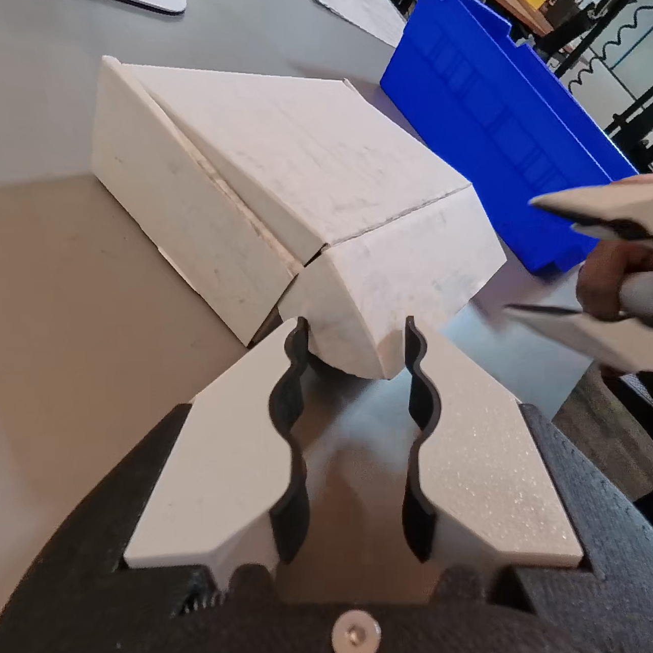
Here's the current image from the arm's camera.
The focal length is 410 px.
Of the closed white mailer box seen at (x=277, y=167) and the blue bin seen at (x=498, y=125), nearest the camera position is the closed white mailer box.
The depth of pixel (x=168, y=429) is 88 millimeters.
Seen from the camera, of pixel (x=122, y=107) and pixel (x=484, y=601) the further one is pixel (x=122, y=107).
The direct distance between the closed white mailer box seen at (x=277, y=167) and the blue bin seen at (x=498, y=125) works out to 314 millimeters.
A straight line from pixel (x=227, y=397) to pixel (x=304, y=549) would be 85 millimeters long.
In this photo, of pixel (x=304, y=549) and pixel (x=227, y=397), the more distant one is pixel (x=304, y=549).
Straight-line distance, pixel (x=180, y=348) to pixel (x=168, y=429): 87 millimeters.
